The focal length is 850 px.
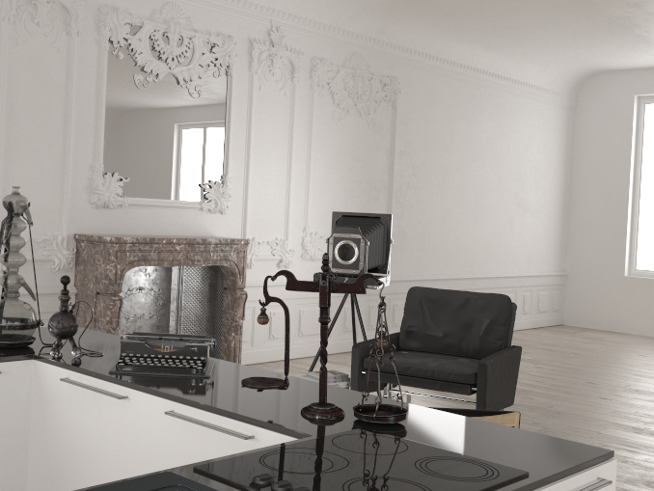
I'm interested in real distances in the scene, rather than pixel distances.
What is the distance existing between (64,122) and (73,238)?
930 mm

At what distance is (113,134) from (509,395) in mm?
3718

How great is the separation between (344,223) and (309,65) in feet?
7.80

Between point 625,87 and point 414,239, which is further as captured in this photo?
point 625,87

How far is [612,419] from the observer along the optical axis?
691 cm

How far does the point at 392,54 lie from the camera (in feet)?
31.8

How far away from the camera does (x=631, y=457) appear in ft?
19.0

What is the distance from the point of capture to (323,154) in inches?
352

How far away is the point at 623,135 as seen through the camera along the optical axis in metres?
12.8

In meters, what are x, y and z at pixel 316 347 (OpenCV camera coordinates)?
(-0.11, 1.07, 9.01)

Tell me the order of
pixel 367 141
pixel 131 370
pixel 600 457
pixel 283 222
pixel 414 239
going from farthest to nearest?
1. pixel 414 239
2. pixel 367 141
3. pixel 283 222
4. pixel 131 370
5. pixel 600 457

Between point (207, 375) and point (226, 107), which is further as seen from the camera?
point (226, 107)

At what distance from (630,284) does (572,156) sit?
2092 millimetres

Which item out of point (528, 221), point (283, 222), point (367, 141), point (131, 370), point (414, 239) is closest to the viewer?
point (131, 370)

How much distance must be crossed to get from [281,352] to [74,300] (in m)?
2.53

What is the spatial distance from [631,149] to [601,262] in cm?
171

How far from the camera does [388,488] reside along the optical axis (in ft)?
6.19

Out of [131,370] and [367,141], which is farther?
[367,141]

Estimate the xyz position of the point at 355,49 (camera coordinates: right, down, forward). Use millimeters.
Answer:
(304, -2114, 9209)

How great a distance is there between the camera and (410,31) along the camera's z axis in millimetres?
9810

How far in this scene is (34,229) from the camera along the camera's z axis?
6426 mm

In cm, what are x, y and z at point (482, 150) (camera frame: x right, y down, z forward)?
(203, -125, 1134)

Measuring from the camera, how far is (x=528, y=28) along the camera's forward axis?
10.3 m
